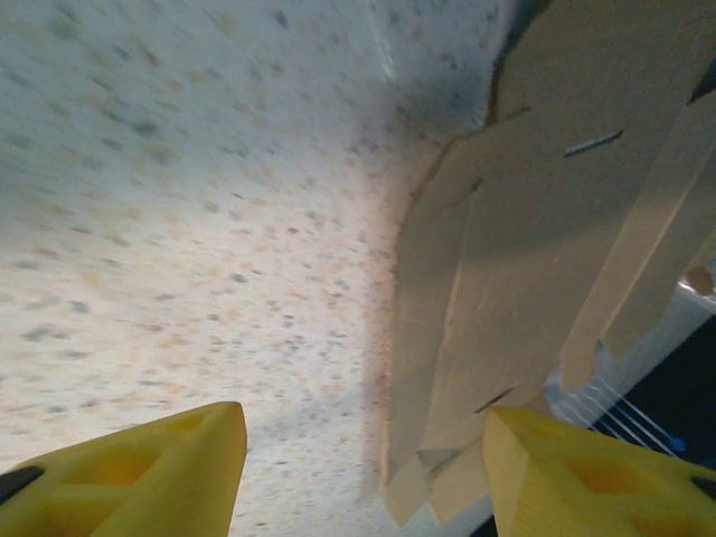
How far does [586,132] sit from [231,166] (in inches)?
5.75

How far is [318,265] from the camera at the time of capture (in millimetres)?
136

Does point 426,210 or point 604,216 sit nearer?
point 426,210

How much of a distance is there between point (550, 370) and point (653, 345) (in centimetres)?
30.5

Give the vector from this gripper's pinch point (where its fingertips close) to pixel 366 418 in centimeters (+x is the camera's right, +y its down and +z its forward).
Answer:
(0.3, 4.2, 12.5)

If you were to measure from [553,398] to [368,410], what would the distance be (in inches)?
11.30

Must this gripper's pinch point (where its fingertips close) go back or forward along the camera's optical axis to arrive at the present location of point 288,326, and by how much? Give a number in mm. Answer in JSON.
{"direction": "forward", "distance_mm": 51}

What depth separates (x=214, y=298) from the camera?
0.121 meters

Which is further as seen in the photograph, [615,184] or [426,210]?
[615,184]

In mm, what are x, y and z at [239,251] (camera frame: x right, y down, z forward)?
(-32, -4, 116)

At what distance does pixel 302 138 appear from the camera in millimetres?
107

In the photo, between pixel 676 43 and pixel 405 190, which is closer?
pixel 405 190

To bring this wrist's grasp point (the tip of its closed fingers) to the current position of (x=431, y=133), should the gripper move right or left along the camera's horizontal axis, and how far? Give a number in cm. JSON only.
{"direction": "right", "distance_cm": 2.1}

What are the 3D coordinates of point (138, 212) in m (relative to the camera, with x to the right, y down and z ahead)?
(-0.048, -0.012, 0.095)

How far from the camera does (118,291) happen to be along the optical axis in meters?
0.103

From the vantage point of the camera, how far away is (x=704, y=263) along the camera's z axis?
44.0 centimetres

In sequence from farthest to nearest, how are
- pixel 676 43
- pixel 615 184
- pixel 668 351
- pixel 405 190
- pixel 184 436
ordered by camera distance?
pixel 668 351
pixel 615 184
pixel 676 43
pixel 405 190
pixel 184 436

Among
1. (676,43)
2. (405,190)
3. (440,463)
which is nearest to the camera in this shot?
(405,190)

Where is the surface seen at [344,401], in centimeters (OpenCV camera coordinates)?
(-0.6, 6.0, 19.5)

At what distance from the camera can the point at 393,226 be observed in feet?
0.476

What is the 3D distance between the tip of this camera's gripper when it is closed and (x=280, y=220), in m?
0.057

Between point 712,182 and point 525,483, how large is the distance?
0.336m

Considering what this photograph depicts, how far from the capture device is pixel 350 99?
10.8 cm

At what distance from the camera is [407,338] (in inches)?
7.27

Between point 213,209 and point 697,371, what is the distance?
88.5cm

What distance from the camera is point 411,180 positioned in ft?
0.449

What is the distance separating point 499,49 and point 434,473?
28.8 cm
